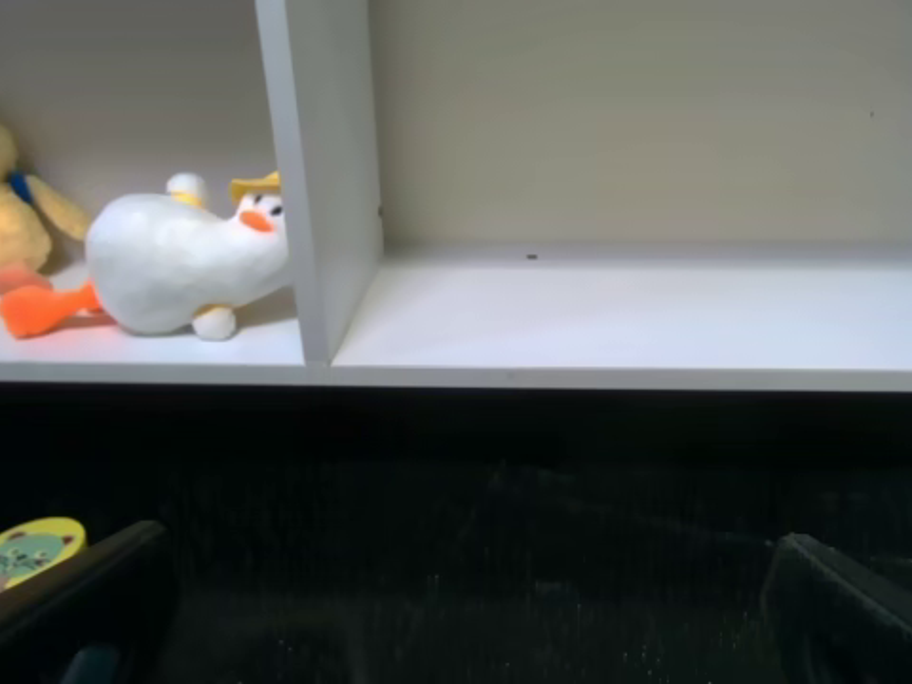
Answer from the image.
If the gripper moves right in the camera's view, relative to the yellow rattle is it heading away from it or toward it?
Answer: away from it
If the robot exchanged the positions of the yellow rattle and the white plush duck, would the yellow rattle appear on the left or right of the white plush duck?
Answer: right
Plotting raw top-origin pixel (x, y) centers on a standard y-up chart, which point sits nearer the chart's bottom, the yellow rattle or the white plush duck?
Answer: the white plush duck
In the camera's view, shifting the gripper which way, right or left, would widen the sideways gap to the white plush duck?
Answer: right
